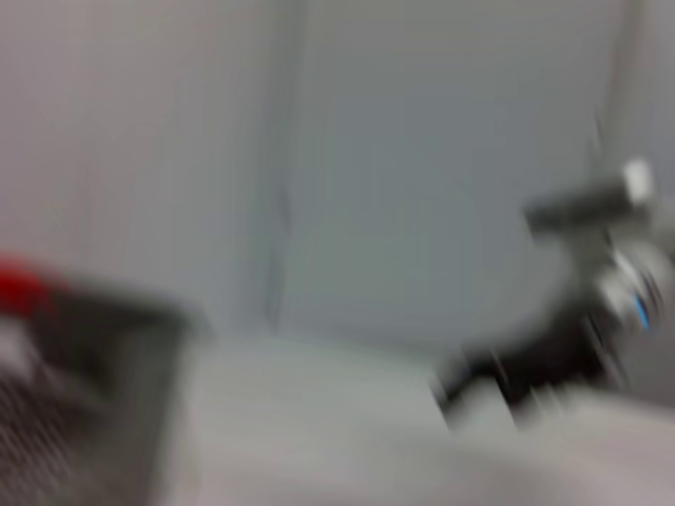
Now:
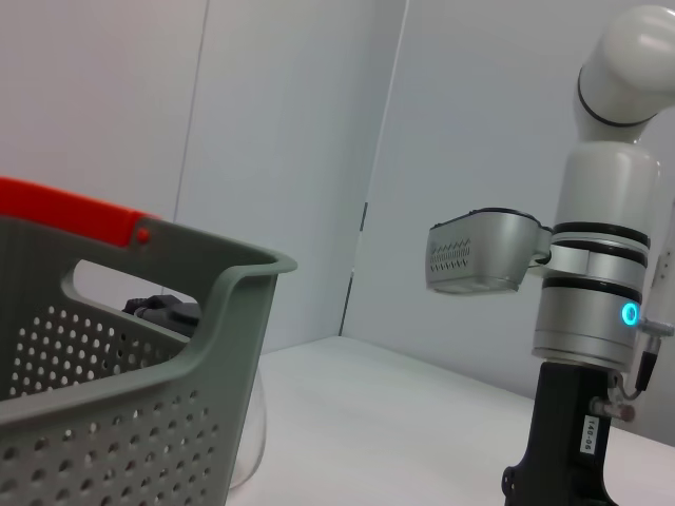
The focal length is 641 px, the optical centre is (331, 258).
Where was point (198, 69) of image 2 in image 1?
[77, 55]
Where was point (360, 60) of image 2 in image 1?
[257, 25]
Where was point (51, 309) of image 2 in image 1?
out of view
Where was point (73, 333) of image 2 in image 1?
out of view
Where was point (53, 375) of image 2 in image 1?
out of view
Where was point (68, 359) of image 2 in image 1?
out of view
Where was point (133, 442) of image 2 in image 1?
out of view
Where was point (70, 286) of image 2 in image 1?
out of view
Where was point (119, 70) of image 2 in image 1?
out of view
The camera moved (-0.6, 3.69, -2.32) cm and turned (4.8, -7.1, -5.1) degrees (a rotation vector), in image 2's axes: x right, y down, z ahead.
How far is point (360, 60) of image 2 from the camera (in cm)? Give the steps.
Same point in image 1: (257, 25)
Lens distortion: small
Without the rotation = (257, 25) rotated by (-4.8, 7.1, 5.1) degrees = (356, 83)
Parallax in y = 83 - 60 = 23 px
Pixels from centre = 83 - 258 = -175 px
Depth = (focal length × move down - pixels from centre × move ahead) / parallax = (641 × 3.69 - (-175) × (-2.32)) / 23 = (2365.29 - 406) / 23 = 1959.29 / 23 = 85.2 cm
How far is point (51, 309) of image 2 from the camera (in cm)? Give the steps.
Same point in image 1: out of view, so can't triangulate
Depth ≈ 40.7 cm
